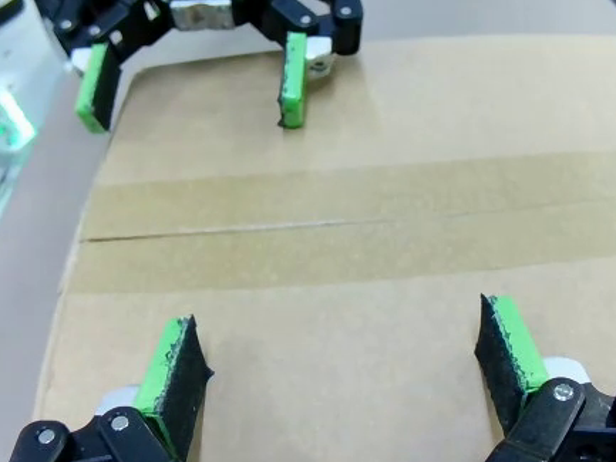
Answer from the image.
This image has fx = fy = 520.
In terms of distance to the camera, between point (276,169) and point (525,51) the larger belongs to point (525,51).
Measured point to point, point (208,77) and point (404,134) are 109 mm apart.
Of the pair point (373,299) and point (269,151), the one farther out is point (269,151).
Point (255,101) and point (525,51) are 143 mm apart.
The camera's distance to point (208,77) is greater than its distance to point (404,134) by 44 mm.
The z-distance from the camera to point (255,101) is 235 mm.
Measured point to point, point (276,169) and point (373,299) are 71 mm apart.
